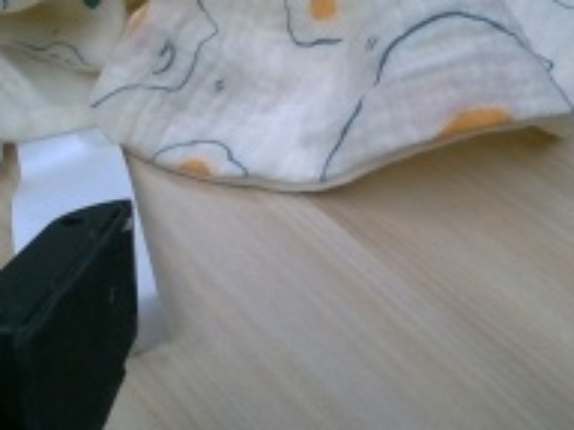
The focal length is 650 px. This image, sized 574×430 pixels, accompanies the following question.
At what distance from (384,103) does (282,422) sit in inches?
3.60

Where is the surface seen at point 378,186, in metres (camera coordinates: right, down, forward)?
(0.028, -0.009, 0.196)

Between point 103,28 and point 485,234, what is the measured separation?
0.451 feet

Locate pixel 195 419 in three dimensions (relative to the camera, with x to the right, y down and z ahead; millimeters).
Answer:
(-20, 45, 146)

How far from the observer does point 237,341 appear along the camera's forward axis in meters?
0.159

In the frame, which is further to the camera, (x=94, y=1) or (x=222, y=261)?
(x=94, y=1)

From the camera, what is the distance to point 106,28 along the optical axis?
0.693ft

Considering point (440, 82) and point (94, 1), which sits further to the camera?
point (94, 1)

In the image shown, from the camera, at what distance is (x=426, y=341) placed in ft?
0.536

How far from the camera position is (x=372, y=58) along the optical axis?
0.627 ft

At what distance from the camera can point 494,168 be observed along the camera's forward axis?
20.6 cm

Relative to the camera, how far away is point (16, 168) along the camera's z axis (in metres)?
0.189

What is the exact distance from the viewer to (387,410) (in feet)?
0.496

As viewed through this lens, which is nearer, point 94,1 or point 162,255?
point 162,255

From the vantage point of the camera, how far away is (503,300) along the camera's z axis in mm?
173

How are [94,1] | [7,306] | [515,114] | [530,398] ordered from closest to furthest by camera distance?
[7,306] → [530,398] → [515,114] → [94,1]

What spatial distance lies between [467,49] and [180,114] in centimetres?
9.0

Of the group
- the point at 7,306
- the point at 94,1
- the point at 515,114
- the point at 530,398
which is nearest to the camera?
the point at 7,306

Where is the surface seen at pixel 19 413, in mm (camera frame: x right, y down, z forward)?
(-26, 20, 65)

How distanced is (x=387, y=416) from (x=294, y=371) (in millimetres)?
24

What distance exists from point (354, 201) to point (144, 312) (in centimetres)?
7.0

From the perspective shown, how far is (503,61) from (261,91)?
3.11 inches

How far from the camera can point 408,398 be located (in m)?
0.153
